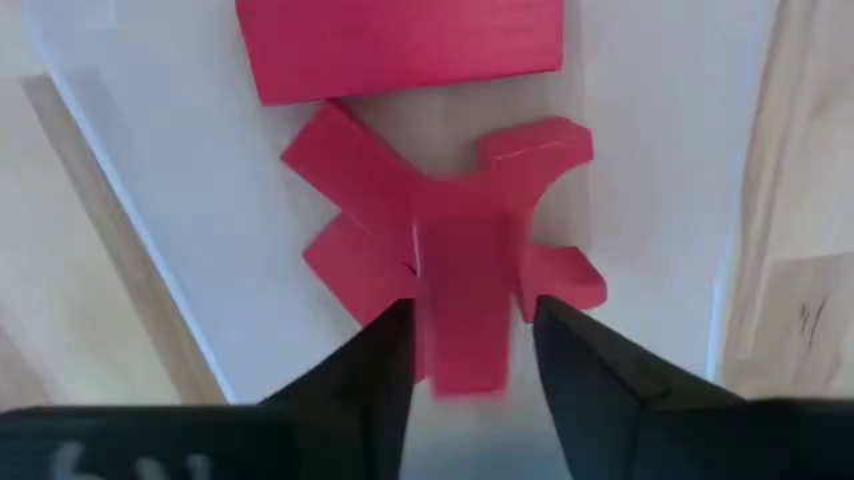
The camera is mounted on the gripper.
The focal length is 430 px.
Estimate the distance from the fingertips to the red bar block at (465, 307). approximately 3 millimetres
